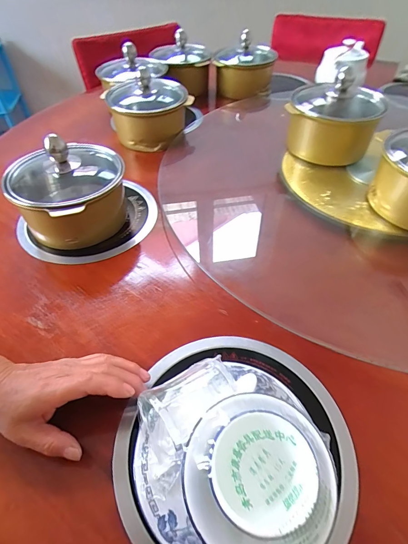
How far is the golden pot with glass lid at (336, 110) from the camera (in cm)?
59.4
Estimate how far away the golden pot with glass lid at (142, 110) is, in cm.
66.6
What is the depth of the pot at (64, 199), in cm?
45.7
